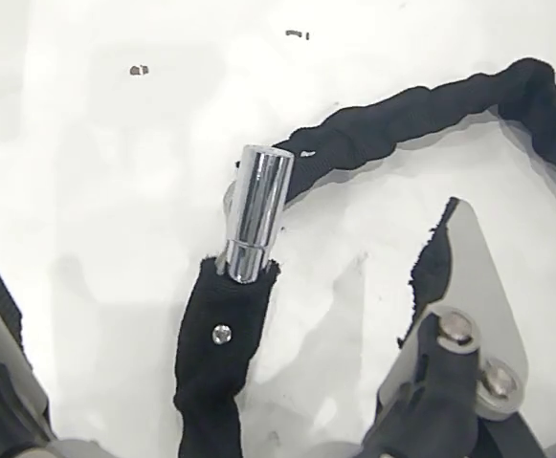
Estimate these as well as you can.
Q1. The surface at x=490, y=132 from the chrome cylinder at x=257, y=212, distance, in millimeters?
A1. 124

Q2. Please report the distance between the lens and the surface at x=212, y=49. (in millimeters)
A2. 216

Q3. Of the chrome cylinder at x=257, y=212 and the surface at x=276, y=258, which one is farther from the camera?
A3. surface at x=276, y=258

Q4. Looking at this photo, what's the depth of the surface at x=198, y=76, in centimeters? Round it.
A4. 21

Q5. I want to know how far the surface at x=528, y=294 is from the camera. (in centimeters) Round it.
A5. 20

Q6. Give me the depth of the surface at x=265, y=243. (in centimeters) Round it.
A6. 16

